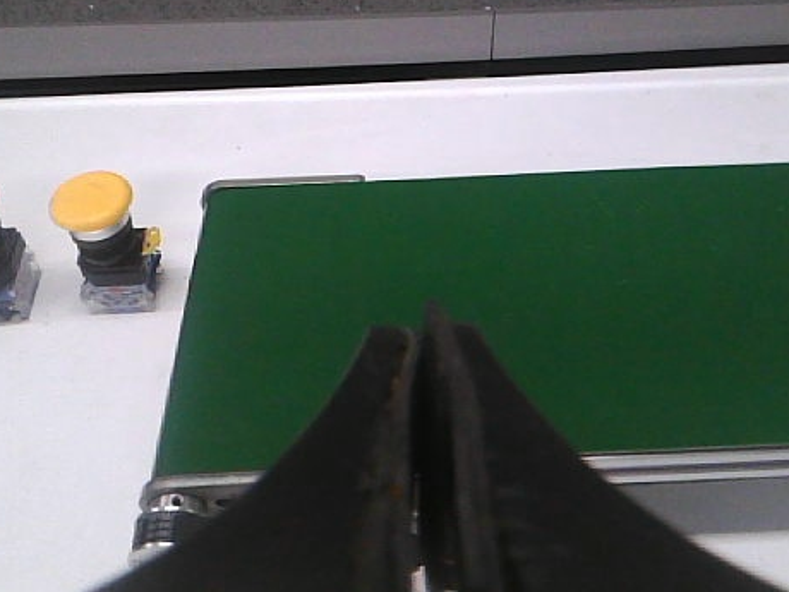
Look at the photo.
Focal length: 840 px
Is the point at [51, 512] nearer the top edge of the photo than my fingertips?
no
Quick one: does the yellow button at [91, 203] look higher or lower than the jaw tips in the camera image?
higher
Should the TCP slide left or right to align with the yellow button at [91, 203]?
left
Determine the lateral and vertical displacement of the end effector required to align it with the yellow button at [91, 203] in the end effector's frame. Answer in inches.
5.9in to the left / 2.9in down
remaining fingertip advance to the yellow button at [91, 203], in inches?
11.0in
